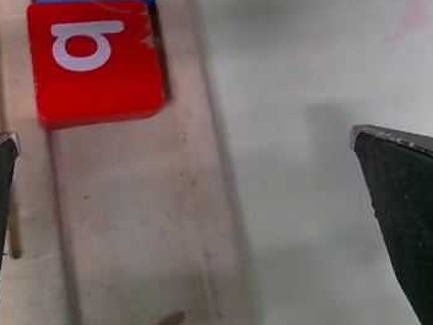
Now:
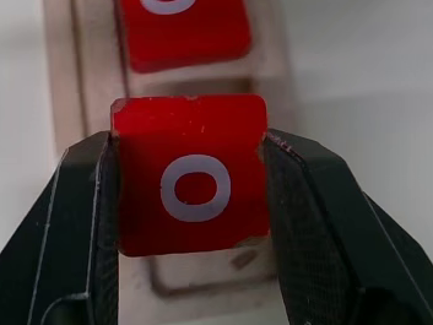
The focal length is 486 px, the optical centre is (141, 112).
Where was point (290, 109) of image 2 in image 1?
[217, 165]
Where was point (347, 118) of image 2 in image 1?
[275, 172]
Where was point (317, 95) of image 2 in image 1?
[244, 149]
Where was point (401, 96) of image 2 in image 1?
[328, 148]
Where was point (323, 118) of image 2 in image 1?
[250, 173]
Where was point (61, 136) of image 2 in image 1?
out of view
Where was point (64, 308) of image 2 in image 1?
on the gripper
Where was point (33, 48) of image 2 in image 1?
out of view
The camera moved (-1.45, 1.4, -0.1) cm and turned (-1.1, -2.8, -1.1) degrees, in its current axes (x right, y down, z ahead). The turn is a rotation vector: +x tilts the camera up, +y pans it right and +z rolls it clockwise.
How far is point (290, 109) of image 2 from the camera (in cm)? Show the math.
In image 1: (217, 165)
Lens distortion: small
Without the rotation = (217, 165) rotated by (1.1, 2.8, 1.1) degrees = (240, 158)
Disparity in x = 240 − 290 = -50 px
Pixels from centre = 240 − 141 = 99 px
Depth = (focal length × move right − pixels from centre × move ahead) ÷ disparity = (486 × (-1.45) − 99 × (-0.1)) ÷ (-50) = (-704.7 − (-9.9)) ÷ (-50) = -694.8 ÷ (-50) = 13.9 cm
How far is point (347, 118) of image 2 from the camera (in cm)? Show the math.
In image 1: (275, 172)
Lens distortion: small
Without the rotation = (275, 172) rotated by (1.1, 2.8, 1.1) degrees = (299, 166)
Disparity in x = 299 − 347 = -48 px
Pixels from centre = 299 − 141 = 158 px
Depth = (focal length × move right − pixels from centre × move ahead) ÷ disparity = (486 × (-1.45) − 158 × (-0.1)) ÷ (-48) = (-704.7 − (-15.8)) ÷ (-48) = -688.9 ÷ (-48) = 14.4 cm
